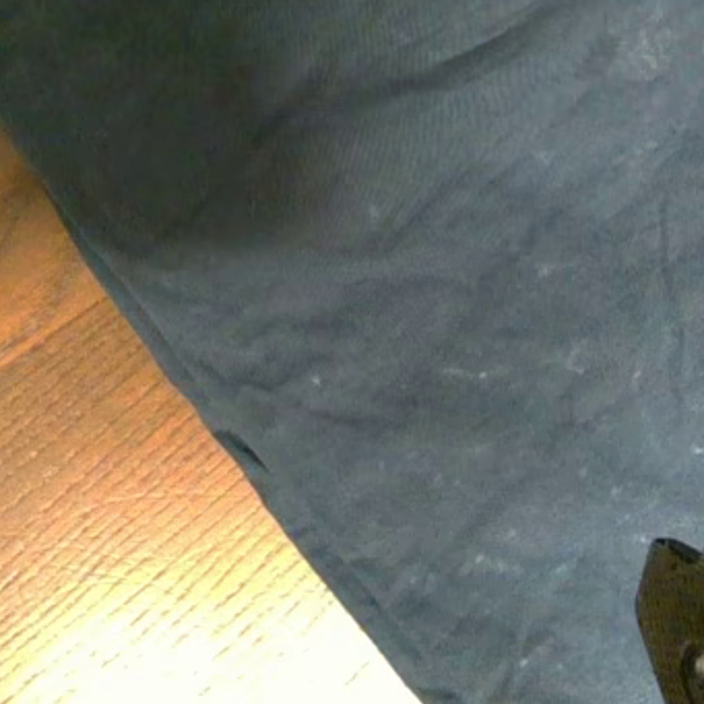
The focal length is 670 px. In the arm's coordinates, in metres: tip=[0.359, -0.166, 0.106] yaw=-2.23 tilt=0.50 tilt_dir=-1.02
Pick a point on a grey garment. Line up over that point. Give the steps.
Grey garment: pixel (523, 236)
Where the gripper would land: (235, 483)
Error right in the picture ≈ 0.088 m
Error up in the picture ≈ 0.077 m
Picture right, in the arm's axes = (cos(yaw), sin(yaw)) = (cos(-2.23), sin(-2.23)) = (-0.612, -0.790)
Picture up, in the arm's axes = (-sin(yaw), cos(yaw)) = (0.790, -0.612)
Move = error right · picture right + error up · picture up = 0.088 · (-0.612, -0.790) + 0.077 · (0.790, -0.612) = (0.007, -0.117) m
Target = tip + move = (0.359, -0.166) + (0.007, -0.117) = (0.366, -0.283) m
Length of the move = √(0.007² + (-0.117)²) = 0.117 m
Lined up before moving (within 0.02 m)? 0.117 ≥ 0.02, so no
